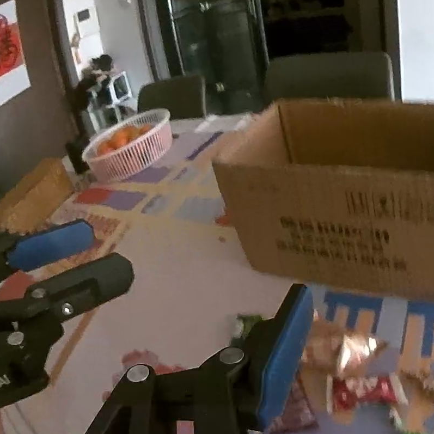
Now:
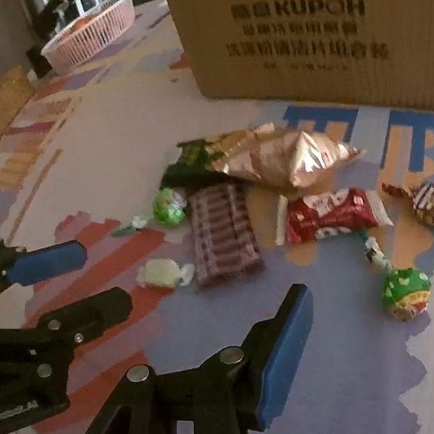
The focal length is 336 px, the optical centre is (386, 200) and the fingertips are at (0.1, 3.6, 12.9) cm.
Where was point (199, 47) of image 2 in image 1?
[250, 234]
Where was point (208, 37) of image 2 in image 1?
[258, 229]
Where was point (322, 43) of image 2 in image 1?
[355, 255]
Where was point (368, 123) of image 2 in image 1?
[390, 312]
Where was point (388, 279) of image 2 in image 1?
out of view
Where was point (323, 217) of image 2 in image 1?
[360, 398]
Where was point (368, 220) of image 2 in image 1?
[392, 400]
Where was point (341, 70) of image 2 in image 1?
[369, 273]
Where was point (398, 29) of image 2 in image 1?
[414, 253]
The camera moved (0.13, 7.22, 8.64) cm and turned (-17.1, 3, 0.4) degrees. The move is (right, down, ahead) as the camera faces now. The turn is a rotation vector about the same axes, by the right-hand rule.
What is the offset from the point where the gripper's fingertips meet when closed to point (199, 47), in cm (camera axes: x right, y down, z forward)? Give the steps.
In image 1: (250, 234)
Lens distortion: too large to triangulate
Depth ~ 23.3 cm
Right of the camera ~ -15.9 cm
Down from the camera ~ -13.0 cm
From the fingertips = (right, down, depth) - fingertips = (-15.9, -13.0, 23.3) - (0.1, 3.6, 12.9) = (-16.0, -16.6, 10.4) cm
Between the fingers? no
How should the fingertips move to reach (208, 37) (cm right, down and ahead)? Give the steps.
In image 1: (258, 229)
Lens distortion: too large to triangulate
Depth ~ 22.4 cm
Right of the camera ~ -14.6 cm
Down from the camera ~ -13.4 cm
From the fingertips = (right, down, depth) - fingertips = (-14.6, -13.4, 22.4) - (0.1, 3.6, 12.9) = (-14.7, -17.0, 9.5) cm
Between the fingers? no
